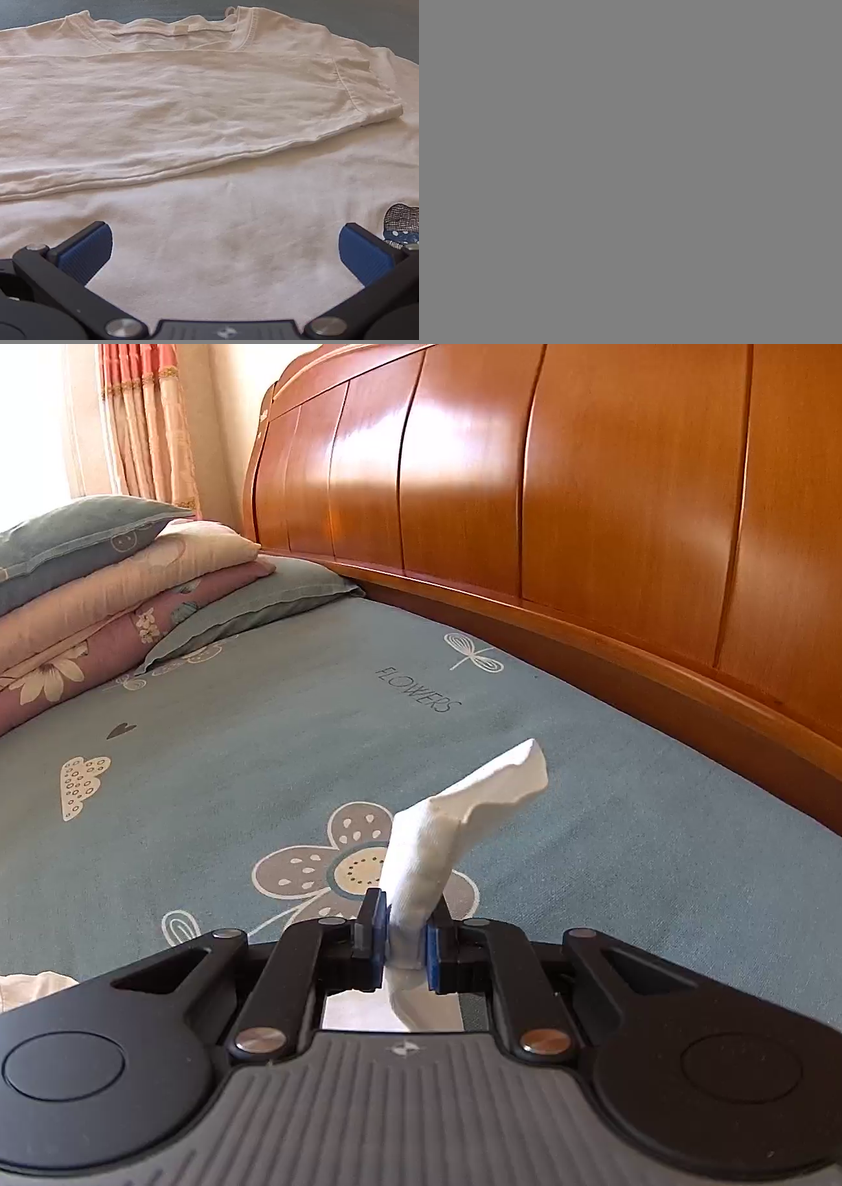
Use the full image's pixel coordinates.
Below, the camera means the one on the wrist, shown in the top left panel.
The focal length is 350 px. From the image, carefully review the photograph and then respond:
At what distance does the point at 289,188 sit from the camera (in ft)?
0.747

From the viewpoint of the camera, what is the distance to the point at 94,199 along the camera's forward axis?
0.643 ft

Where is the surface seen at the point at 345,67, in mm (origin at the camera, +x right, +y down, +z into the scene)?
(140, -104, 327)

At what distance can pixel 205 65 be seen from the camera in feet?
0.980

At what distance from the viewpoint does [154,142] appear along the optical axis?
23.4cm

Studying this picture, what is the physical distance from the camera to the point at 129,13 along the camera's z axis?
34.3cm

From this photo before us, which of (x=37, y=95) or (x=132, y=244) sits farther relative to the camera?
(x=37, y=95)

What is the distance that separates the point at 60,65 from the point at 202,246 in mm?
191

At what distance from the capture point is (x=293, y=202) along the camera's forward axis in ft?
0.723

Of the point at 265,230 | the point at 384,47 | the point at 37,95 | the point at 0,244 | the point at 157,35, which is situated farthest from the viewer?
the point at 384,47

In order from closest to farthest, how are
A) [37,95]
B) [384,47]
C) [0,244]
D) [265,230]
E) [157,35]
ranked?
[0,244], [265,230], [37,95], [157,35], [384,47]

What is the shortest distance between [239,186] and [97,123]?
0.107 m

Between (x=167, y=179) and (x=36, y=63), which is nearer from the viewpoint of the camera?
(x=167, y=179)

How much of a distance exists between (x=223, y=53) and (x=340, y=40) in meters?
0.163

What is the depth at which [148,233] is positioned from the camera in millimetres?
189

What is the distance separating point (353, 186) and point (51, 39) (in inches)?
11.48

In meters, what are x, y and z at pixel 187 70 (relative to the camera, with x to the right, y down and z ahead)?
(-0.020, -0.085, 0.291)

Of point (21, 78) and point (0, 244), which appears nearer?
point (0, 244)

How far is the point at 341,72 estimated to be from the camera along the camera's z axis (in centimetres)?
31.7

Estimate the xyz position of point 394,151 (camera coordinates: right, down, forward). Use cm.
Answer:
(15.7, -1.3, 26.7)

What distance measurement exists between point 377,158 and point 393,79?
5.73 inches

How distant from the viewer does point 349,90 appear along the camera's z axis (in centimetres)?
30.5

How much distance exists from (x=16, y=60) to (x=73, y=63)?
0.053 m
